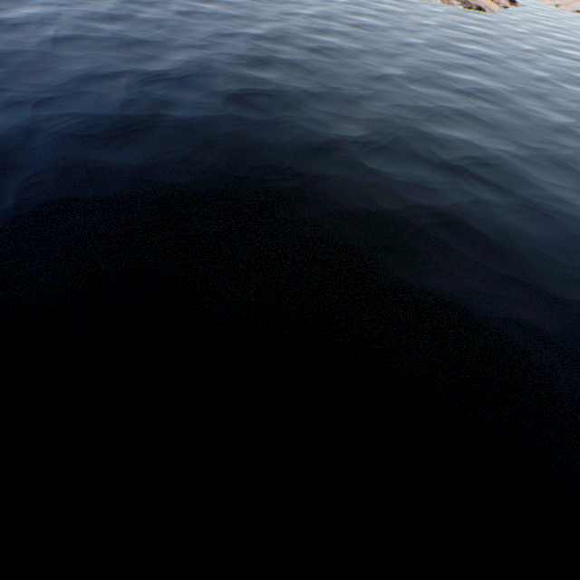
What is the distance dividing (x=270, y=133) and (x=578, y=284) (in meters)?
22.1

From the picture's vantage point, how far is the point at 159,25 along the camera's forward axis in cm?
3581

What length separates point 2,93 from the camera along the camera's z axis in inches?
829

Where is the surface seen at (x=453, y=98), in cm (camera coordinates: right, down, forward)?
(1856, -2175, 3291)

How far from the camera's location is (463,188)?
68.7ft

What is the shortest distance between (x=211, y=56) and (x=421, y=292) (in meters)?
33.9

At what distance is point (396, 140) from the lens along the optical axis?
2436cm

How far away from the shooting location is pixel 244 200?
17.0 metres

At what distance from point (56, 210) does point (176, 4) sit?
157ft

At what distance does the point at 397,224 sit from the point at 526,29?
95.8 metres

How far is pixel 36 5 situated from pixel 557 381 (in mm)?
60398

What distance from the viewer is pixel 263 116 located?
24.1 metres

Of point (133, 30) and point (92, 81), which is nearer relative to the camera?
point (92, 81)

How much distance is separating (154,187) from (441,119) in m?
27.9

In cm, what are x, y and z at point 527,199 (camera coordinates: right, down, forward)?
(1734, -657, 2114)

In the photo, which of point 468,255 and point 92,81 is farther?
point 92,81

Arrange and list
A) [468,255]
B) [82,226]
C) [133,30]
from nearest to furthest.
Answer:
[82,226]
[468,255]
[133,30]

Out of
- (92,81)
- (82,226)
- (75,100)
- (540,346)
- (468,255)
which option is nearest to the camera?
(540,346)

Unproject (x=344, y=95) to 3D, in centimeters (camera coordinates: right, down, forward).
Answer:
(553, -1962, 2927)

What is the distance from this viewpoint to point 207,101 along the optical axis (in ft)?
80.2

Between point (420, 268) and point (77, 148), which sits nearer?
point (420, 268)

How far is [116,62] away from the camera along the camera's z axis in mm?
27172

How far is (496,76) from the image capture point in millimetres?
40938
